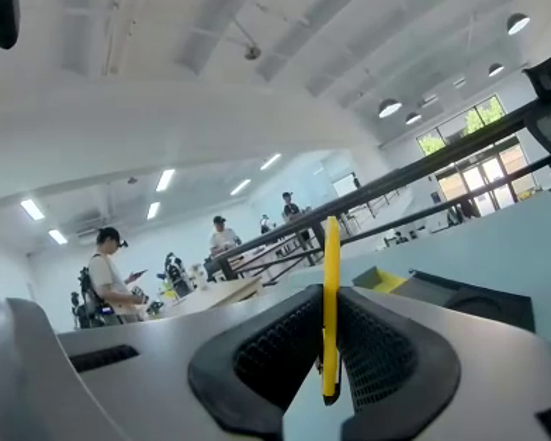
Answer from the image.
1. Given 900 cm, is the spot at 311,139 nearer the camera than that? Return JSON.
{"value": true}
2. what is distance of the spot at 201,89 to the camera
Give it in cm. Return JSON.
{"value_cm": 273.0}
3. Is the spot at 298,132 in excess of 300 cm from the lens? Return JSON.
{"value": true}
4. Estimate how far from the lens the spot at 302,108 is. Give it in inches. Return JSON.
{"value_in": 161.6}
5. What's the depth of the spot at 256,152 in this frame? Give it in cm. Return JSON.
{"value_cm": 312.2}
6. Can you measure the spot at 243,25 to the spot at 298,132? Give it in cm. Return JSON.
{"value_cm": 207.9}
